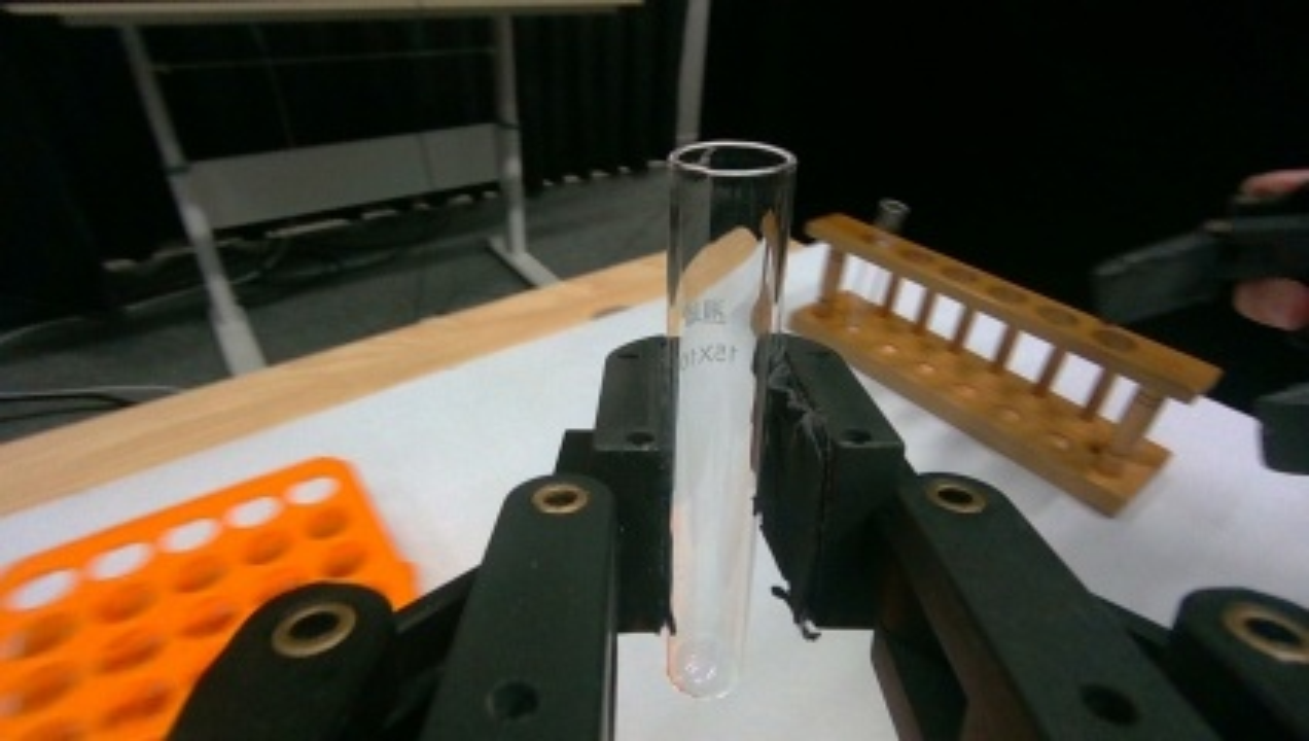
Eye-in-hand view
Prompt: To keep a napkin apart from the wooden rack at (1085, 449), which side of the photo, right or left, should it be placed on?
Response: Left

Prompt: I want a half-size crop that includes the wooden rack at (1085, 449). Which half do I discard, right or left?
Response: Left

